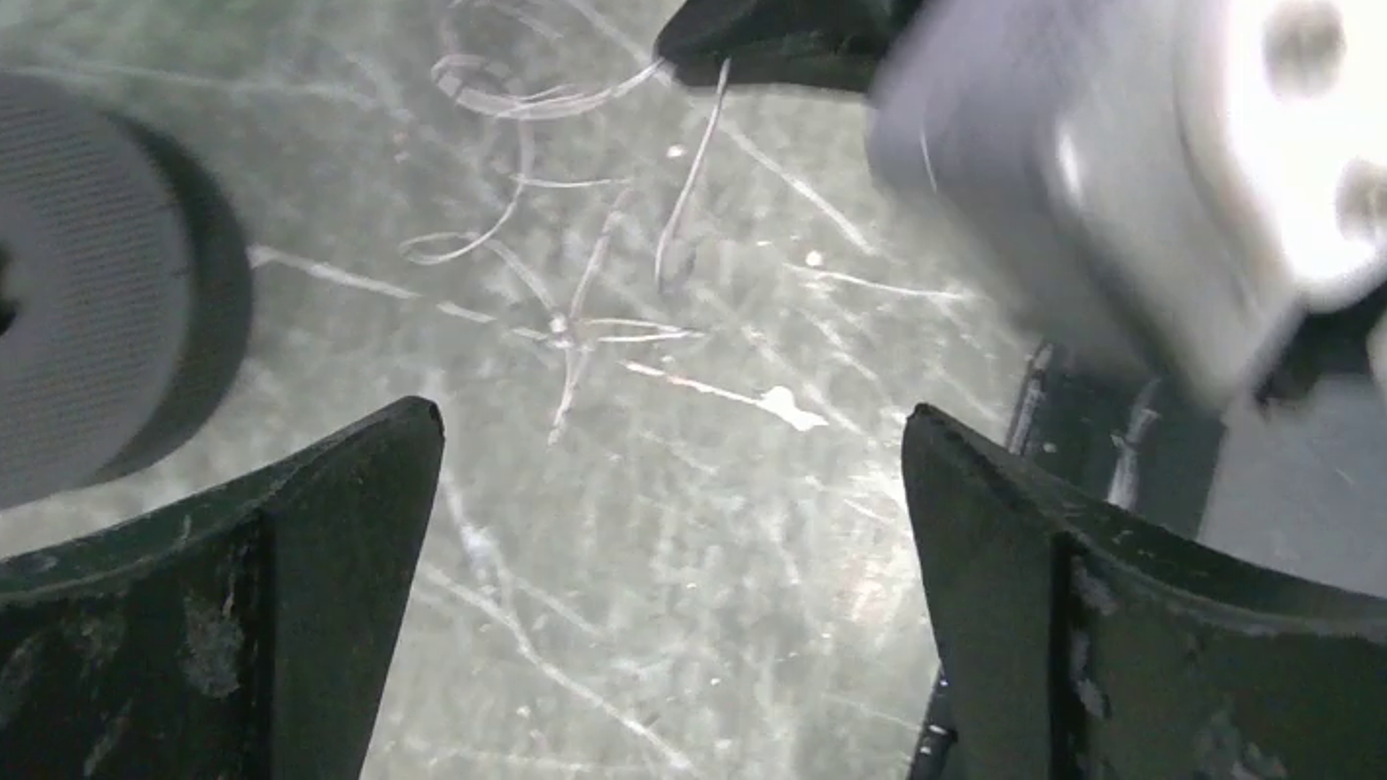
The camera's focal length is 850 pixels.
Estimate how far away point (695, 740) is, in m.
0.451
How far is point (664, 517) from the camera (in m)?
0.453
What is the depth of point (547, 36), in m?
0.456
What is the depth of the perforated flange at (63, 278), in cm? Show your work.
Physical size ≈ 17.5 cm
Opposite edges: (63, 94), (63, 488)
Apparent size = 488 - 94 = 394 px
Depth = focal length × physical size / apparent size = 850 × 17.5 / 394 = 37.8 cm
